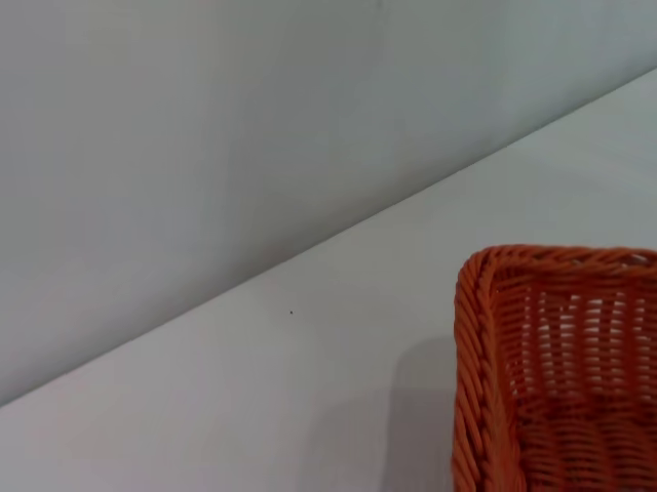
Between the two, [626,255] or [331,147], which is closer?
[626,255]

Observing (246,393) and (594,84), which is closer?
(246,393)

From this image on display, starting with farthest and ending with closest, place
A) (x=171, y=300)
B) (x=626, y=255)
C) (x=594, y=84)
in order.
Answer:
(x=594, y=84) > (x=171, y=300) > (x=626, y=255)

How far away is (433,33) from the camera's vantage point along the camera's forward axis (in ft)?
1.492

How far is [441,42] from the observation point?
1.528 feet

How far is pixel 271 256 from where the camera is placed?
1.615 feet

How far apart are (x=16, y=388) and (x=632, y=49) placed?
64.2cm

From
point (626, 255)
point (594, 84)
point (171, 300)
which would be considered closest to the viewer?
point (626, 255)

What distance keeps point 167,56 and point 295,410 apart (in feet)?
0.703

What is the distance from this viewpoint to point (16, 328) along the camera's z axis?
1.264 feet

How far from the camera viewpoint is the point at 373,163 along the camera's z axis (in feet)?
1.653

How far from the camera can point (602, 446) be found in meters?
0.334

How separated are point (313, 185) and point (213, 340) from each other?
140 mm

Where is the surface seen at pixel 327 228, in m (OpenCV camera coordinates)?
(0.005, -0.017, 0.516)

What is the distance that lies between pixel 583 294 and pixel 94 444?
28.6 centimetres

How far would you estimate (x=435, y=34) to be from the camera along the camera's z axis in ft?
1.499

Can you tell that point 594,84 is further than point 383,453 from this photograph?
Yes

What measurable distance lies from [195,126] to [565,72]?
0.379 meters

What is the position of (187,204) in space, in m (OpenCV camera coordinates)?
(-0.088, -0.029, 0.412)

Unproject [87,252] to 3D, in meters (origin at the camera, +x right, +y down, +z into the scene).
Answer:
(-0.144, 0.002, 0.388)

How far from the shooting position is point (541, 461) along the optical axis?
0.331 metres

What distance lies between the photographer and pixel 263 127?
413mm

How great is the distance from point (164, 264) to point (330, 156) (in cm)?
14.5
